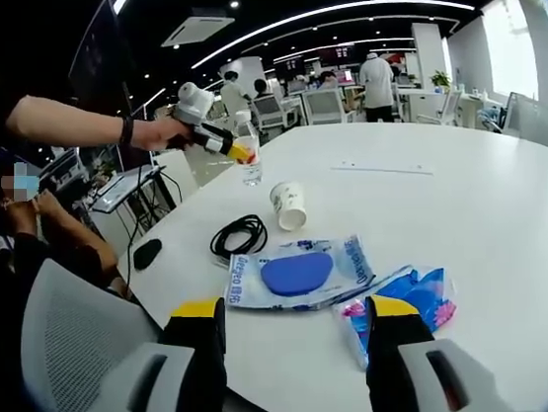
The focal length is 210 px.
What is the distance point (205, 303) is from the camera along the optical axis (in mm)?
95

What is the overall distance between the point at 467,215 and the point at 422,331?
367 mm

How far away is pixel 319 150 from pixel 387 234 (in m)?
0.504

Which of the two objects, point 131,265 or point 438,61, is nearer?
point 131,265

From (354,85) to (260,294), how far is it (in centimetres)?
324.0

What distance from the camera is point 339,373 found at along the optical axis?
0.158m

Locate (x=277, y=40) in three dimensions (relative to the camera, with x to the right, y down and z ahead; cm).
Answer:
(-1.2, -446.5, 431.8)

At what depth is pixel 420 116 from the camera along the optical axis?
6.445ft

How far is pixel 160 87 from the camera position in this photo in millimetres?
4480

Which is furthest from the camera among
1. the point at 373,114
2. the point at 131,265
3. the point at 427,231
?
the point at 373,114

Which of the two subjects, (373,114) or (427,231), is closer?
(427,231)

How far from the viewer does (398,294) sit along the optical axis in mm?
202

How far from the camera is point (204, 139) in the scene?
368mm

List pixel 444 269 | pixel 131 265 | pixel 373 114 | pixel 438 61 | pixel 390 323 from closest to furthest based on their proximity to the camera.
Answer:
1. pixel 390 323
2. pixel 444 269
3. pixel 131 265
4. pixel 373 114
5. pixel 438 61

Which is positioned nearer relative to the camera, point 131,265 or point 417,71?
point 131,265

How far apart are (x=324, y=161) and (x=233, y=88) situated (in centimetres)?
310.0

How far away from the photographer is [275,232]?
401 mm

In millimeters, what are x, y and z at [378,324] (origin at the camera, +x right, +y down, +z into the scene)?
(44, 51, 70)

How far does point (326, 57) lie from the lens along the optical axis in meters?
2.517

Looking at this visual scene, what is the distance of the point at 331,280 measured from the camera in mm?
264

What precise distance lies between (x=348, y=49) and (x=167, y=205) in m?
3.123

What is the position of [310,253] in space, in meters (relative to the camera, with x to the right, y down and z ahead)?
(0.056, 0.074, 0.316)

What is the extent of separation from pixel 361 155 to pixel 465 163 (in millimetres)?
342
